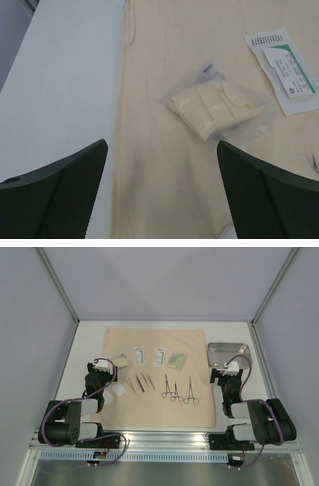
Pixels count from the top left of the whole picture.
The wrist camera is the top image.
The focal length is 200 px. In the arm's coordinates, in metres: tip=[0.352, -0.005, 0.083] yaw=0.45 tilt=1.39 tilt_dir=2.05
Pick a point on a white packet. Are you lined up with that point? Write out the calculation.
White packet: at (284, 69)
Going straight down, the gripper lands at: (171, 170)
Error right in the image: about 0.144 m
Error up in the image: about 0.119 m
Image right, in the arm's axes = (cos(yaw), sin(yaw)) = (cos(0.45), sin(0.45)) = (0.900, 0.435)
Image up, in the arm's axes = (-sin(yaw), cos(yaw)) = (-0.435, 0.900)
Move = error right * image right + error up * image up = 0.144 * (0.900, 0.435) + 0.119 * (-0.435, 0.900) = (0.078, 0.170) m
Target = tip + move = (0.352, -0.005) + (0.078, 0.170) = (0.430, 0.165) m
Distance to move = sqrt(0.078^2 + 0.170^2) = 0.187 m
Lined up (within 0.02 m)? 0.187 >= 0.02, so no
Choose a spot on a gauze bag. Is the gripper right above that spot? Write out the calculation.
Gauze bag: at (214, 111)
Going straight down, the gripper lands at: (171, 170)
Error right in the image: about 0.050 m
Error up in the image: about 0.055 m
Image right, in the arm's axes = (cos(yaw), sin(yaw)) = (cos(0.45), sin(0.45)) = (0.900, 0.435)
Image up, in the arm's axes = (-sin(yaw), cos(yaw)) = (-0.435, 0.900)
Move = error right * image right + error up * image up = 0.050 * (0.900, 0.435) + 0.055 * (-0.435, 0.900) = (0.021, 0.071) m
Target = tip + move = (0.352, -0.005) + (0.021, 0.071) = (0.373, 0.066) m
Distance to move = sqrt(0.021^2 + 0.071^2) = 0.074 m
Lined up (within 0.02 m)? 0.074 >= 0.02, so no
